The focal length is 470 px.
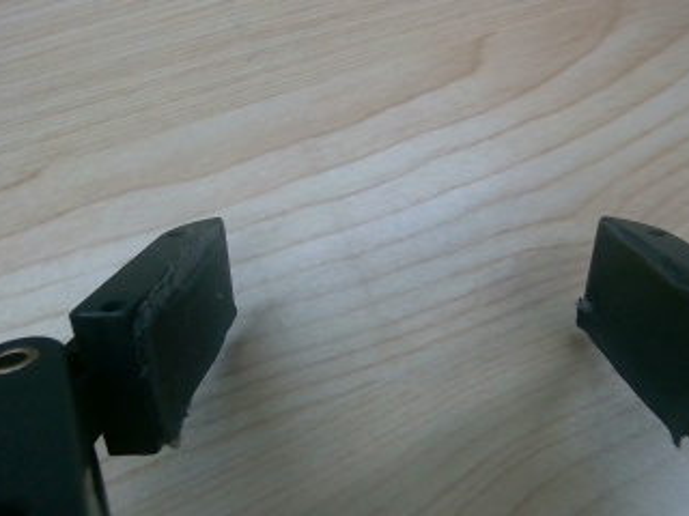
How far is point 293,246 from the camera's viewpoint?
0.115 metres

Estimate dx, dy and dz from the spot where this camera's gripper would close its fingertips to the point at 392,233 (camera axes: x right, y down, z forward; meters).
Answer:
(0.000, -0.002, 0.008)

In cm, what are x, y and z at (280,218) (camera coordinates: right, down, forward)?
(-1.6, -1.0, 11.9)

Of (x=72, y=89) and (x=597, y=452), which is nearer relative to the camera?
(x=597, y=452)

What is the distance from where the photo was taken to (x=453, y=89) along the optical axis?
0.135 metres

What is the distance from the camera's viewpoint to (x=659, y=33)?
140 mm

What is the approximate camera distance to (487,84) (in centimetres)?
13.5

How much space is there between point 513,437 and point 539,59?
110mm

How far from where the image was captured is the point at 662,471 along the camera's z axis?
0.088 metres

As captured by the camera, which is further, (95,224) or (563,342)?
(95,224)

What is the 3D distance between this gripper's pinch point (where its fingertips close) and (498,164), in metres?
0.038

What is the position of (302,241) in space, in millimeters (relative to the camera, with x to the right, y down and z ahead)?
(-10, -4, 116)

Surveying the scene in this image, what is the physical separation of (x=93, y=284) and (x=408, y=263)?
7.5 cm

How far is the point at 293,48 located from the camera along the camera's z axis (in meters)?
0.145

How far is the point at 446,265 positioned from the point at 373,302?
2.0 centimetres

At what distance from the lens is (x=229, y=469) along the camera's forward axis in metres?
0.094

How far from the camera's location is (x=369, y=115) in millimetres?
132

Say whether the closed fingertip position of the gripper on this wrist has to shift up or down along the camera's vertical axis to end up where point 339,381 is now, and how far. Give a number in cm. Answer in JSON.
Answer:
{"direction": "down", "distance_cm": 3.1}

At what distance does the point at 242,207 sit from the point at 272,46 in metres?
0.059

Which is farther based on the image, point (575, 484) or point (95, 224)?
point (95, 224)

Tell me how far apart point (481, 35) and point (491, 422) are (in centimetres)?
11.6

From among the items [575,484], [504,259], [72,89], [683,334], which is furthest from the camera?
[72,89]

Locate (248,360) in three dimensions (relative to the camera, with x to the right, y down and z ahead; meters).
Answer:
(-0.021, 0.022, 0.104)

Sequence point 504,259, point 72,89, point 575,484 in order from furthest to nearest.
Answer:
point 72,89 > point 504,259 > point 575,484

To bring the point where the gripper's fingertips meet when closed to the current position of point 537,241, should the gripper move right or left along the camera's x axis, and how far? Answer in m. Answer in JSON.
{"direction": "right", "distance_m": 0.035}

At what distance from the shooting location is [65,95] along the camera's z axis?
142 millimetres
